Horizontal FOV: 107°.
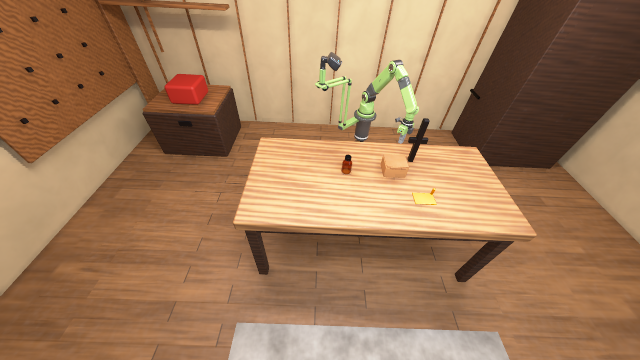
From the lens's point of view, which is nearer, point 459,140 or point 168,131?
point 168,131

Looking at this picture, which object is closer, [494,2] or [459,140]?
[494,2]

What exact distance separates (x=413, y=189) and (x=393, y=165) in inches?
7.83

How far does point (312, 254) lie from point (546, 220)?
232.4cm

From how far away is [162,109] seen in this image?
7.960ft

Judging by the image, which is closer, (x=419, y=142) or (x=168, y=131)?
(x=419, y=142)

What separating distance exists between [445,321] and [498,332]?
35.5cm

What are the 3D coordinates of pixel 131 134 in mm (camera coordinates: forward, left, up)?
(2830, 2219, 536)

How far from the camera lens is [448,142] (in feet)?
10.53

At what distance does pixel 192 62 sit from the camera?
9.302 feet

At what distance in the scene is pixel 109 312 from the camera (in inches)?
65.33

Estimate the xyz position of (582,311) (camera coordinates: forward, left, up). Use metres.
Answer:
(1.783, -1.947, -0.975)

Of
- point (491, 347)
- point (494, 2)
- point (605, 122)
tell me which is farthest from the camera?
point (605, 122)

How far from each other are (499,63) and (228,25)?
9.427 feet

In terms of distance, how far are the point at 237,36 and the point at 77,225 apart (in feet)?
7.81

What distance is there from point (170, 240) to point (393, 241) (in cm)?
193.2

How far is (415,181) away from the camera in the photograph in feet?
5.22

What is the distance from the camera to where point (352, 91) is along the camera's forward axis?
304.5cm

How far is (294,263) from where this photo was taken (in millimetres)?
1956

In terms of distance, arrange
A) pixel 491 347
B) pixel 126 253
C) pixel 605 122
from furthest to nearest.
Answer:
pixel 605 122, pixel 126 253, pixel 491 347

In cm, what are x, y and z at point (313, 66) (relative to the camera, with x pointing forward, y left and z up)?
(283.7, 7.7, 133.9)

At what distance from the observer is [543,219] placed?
236.8cm

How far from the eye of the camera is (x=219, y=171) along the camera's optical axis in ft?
8.73
